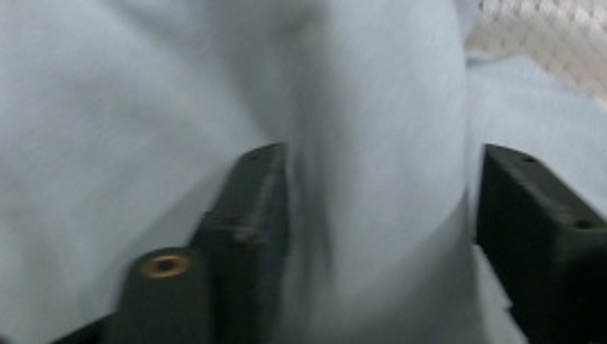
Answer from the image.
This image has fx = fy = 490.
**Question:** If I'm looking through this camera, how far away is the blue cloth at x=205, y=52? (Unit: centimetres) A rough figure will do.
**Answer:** The blue cloth at x=205, y=52 sits about 10 centimetres away.

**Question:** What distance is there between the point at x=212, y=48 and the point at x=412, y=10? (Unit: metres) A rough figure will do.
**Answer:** roughly 0.04 metres

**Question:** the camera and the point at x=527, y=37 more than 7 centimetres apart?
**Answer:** yep

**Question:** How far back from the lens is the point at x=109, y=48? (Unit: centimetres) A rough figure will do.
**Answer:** Its depth is about 11 centimetres.

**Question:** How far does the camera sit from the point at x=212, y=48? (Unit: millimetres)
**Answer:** Looks like 102 millimetres.

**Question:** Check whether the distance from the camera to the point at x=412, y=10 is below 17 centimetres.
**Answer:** yep

